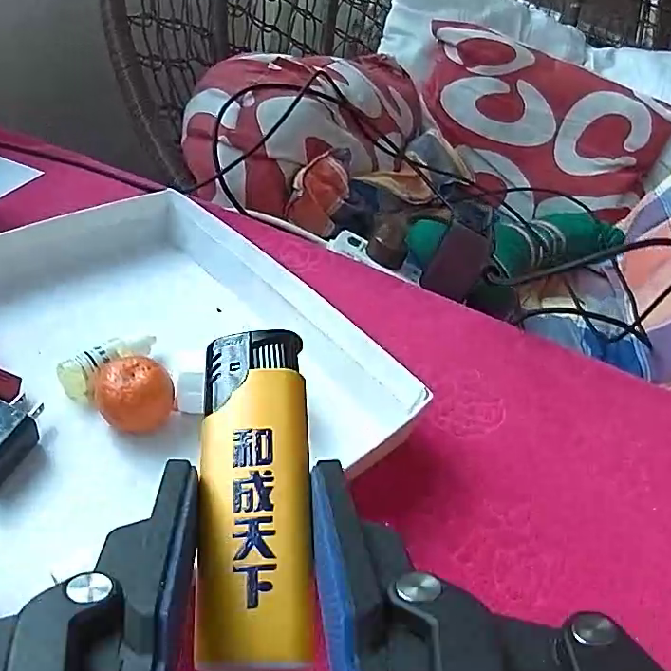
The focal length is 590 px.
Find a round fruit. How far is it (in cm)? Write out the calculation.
Position in the image: (134, 391)
Edges: (93, 394), (174, 394)
Apparent size = 174 - 93 = 81 px
Physical size ≈ 4.1 cm
Depth = focal length · physical size / apparent size = 590 · 4.1 / 81 = 29.9 cm
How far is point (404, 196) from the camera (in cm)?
59.8
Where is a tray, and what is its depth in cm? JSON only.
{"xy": [134, 267], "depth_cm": 41.2}
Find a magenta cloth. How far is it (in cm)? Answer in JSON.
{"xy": [555, 485], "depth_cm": 29.9}
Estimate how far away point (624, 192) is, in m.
0.65
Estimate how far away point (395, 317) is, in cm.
40.6
